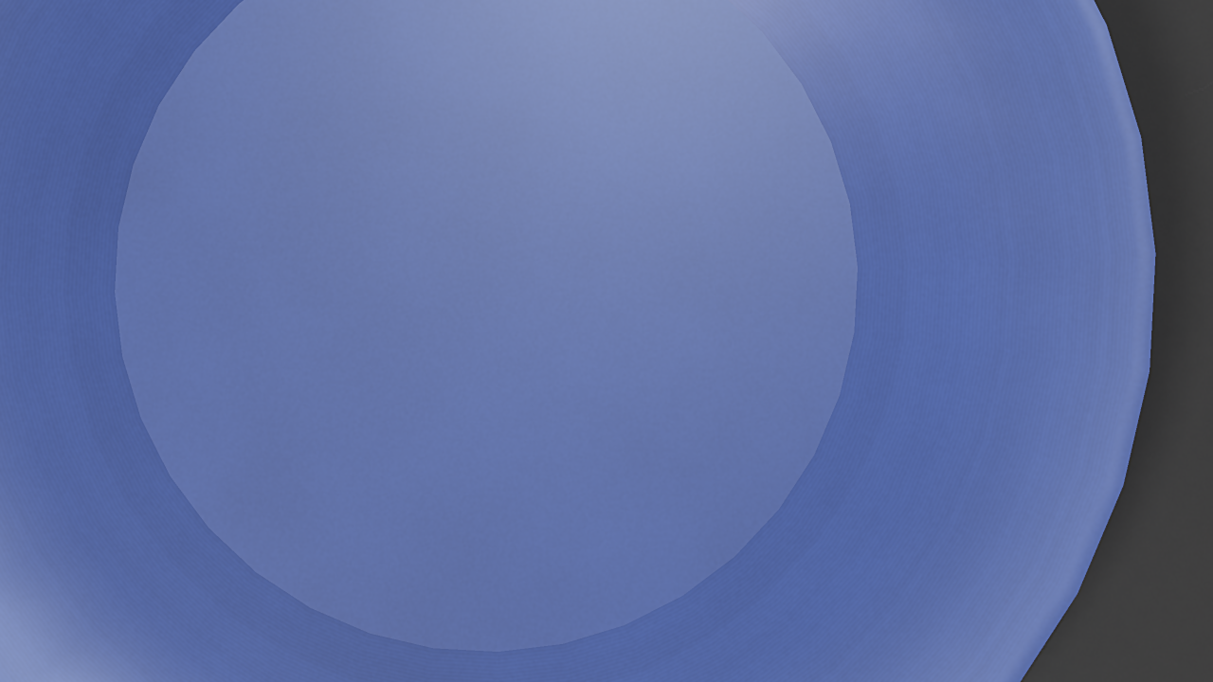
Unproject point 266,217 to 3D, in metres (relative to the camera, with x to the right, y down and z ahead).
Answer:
(-0.053, -0.019, 0.469)

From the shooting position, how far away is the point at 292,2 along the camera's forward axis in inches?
18.48

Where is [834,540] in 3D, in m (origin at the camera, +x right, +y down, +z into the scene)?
(0.035, 0.031, 0.464)

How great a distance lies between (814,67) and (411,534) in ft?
0.32

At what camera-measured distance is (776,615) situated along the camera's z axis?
1.521 ft

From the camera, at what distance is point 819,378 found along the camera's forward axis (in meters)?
0.47

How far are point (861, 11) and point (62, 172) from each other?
127 millimetres

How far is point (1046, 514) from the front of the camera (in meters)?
0.45

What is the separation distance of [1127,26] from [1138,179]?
3.3 centimetres

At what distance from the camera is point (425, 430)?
468 millimetres

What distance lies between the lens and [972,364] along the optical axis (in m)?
0.46

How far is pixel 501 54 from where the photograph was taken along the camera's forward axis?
1.540ft

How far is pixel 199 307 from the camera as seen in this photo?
46.9cm

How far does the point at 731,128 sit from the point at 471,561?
0.260 feet

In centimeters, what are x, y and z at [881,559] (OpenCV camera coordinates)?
(4.3, 3.4, 46.1)

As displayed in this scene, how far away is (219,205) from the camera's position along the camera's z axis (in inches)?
18.46

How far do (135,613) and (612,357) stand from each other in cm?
8.4

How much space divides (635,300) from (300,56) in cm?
6.5
